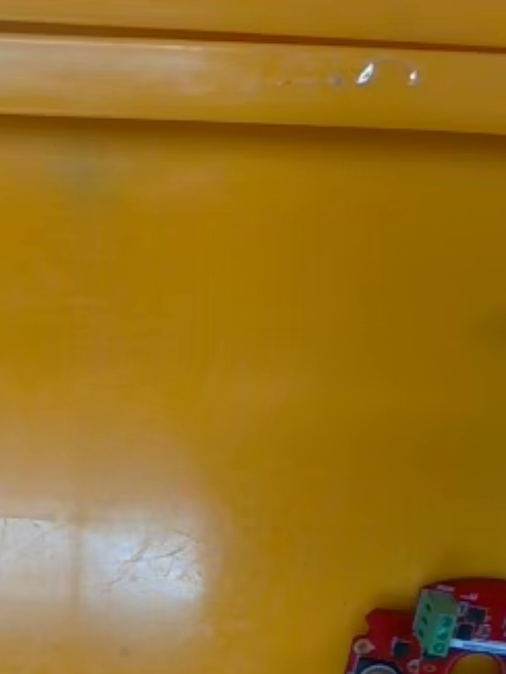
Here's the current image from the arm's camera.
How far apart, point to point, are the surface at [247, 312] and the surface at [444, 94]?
Roughly 4.0 in in a straight line.

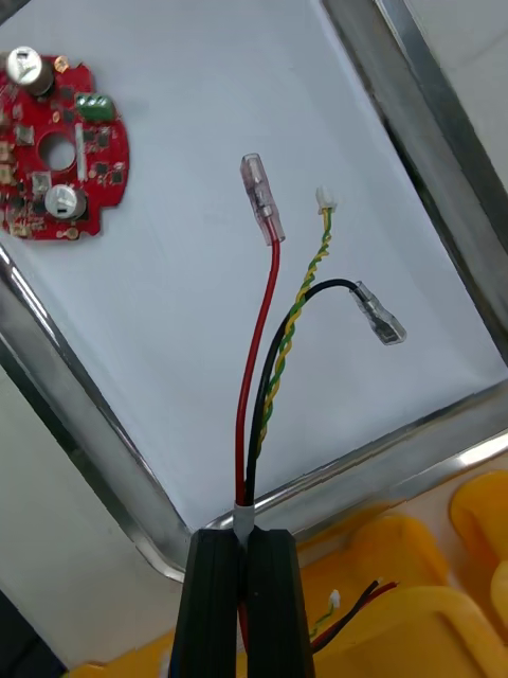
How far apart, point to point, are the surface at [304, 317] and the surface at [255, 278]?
Roughly 1.4 in in a straight line.

